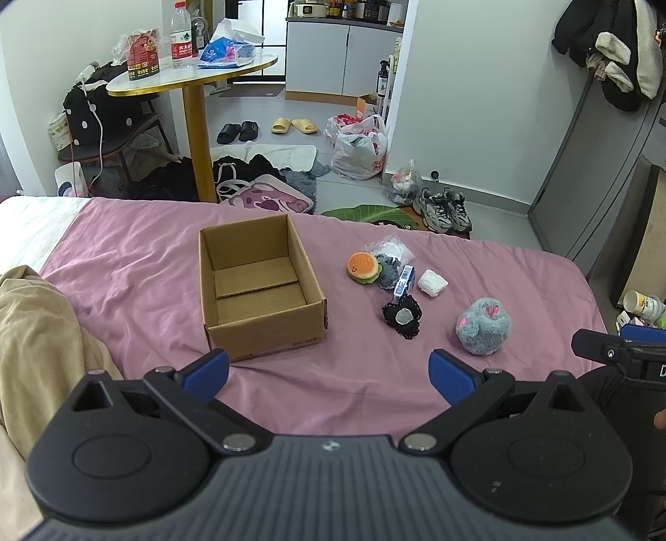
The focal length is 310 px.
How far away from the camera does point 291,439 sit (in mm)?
61

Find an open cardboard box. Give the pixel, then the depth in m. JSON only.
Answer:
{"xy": [260, 287], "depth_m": 0.493}

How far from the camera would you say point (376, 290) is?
1.689 feet

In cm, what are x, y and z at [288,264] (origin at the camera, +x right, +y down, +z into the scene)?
(-7.2, -2.4, 53.6)

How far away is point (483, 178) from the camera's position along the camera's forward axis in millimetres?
1427

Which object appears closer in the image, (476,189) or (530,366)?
(530,366)

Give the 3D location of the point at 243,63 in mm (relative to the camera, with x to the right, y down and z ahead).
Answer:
(-225, -556, 639)

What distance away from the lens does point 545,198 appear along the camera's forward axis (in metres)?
1.358

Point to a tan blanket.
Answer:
(38, 333)

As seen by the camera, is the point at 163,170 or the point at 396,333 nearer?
the point at 396,333

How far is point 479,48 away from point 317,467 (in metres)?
1.471

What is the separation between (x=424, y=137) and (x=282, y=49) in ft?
6.467

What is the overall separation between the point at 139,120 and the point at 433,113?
1.315 m

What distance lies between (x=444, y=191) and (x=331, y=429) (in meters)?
1.303

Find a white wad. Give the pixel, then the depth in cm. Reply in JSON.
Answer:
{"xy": [432, 283], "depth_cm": 50.7}

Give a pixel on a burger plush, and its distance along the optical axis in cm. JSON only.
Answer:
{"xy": [363, 269], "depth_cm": 50.6}

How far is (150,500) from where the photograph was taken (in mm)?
37

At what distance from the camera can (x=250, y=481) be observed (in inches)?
1.86

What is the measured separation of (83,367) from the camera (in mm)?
294

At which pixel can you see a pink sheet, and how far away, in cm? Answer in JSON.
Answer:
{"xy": [137, 266], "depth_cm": 50.3}

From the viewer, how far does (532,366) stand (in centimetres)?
42.3
